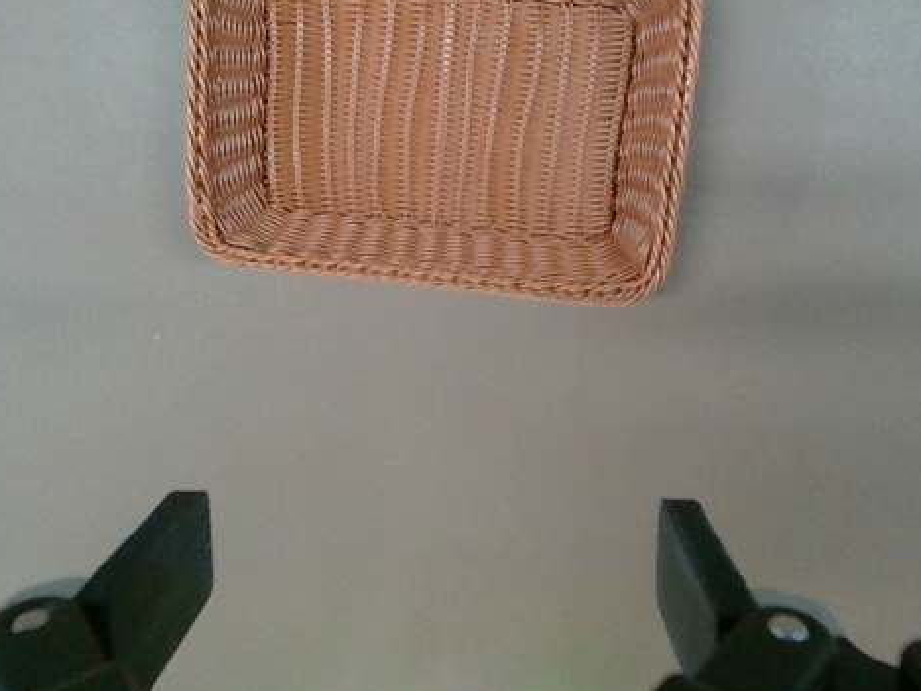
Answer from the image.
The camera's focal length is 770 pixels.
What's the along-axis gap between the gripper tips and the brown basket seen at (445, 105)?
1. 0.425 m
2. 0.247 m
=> 1
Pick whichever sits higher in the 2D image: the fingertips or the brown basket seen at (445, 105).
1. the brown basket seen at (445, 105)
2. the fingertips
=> 1
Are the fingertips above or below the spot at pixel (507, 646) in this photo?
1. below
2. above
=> 2
